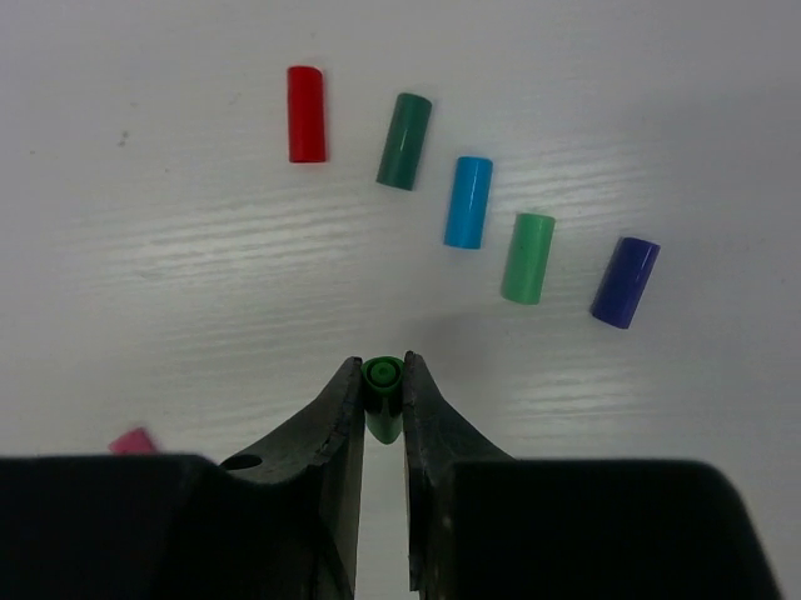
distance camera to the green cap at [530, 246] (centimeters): 17
